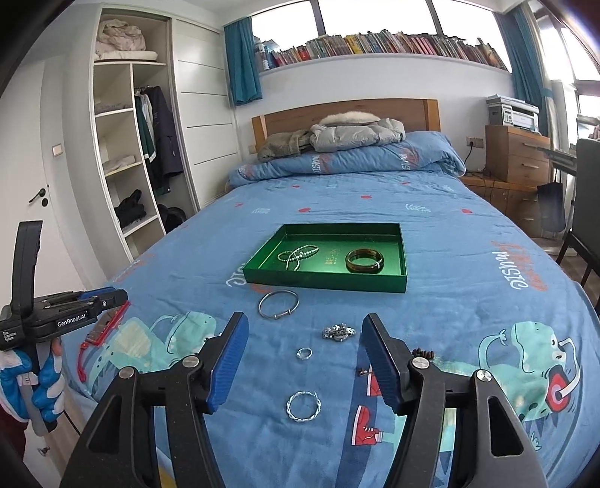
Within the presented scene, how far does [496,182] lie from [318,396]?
5.824 ft

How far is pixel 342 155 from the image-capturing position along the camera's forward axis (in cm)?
131.0

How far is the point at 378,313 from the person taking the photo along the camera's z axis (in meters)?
0.326

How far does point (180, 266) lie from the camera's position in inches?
22.62

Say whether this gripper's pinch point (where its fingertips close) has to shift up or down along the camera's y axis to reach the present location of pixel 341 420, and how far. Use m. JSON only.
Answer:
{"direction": "down", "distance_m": 0.140}

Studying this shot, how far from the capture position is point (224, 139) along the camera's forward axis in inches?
69.68

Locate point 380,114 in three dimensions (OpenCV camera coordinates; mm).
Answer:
(580, -1100, 1491)

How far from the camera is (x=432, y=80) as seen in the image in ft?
4.059

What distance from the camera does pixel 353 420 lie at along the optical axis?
19.9cm

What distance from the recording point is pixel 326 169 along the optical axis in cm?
134.7

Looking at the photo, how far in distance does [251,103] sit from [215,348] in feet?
7.346

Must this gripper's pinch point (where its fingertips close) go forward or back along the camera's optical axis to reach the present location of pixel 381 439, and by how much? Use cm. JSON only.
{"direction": "forward", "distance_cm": 4.3}

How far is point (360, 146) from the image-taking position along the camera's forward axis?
4.193 feet

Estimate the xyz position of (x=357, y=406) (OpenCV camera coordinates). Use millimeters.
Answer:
(58, 166, 213)

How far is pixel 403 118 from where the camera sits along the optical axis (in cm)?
145.1

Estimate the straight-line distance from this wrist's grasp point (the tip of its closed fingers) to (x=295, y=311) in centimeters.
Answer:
24.2

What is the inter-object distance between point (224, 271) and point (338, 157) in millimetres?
1099

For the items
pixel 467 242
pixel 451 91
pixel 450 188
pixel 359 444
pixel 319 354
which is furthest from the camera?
pixel 451 91

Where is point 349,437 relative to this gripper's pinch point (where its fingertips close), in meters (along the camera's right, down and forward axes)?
(0.044, 0.151, 0.053)

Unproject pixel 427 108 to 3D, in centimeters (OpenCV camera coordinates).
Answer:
(94.0, -113.8, 133.5)

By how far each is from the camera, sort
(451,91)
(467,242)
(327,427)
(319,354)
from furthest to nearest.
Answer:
(451,91) > (467,242) > (319,354) > (327,427)

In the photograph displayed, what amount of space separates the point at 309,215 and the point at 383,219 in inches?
9.25

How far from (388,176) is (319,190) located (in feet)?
1.355

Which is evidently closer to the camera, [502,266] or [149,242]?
[502,266]

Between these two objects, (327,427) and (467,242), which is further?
(467,242)

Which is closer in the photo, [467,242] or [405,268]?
[405,268]

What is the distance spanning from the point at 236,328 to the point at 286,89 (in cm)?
211.0
